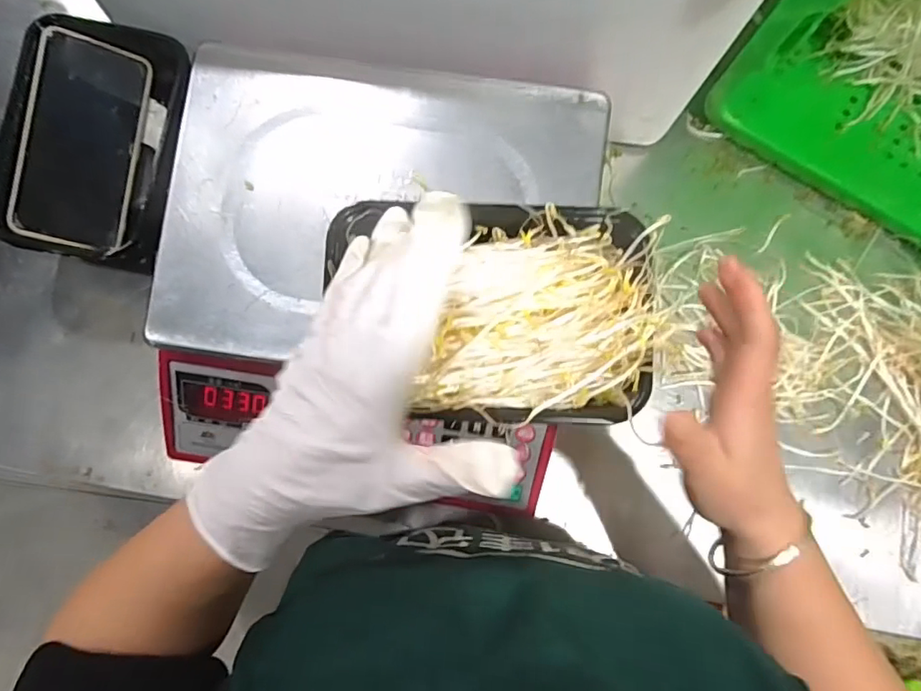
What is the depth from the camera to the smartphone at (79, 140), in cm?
42.3
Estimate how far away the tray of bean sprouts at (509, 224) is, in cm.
29.7
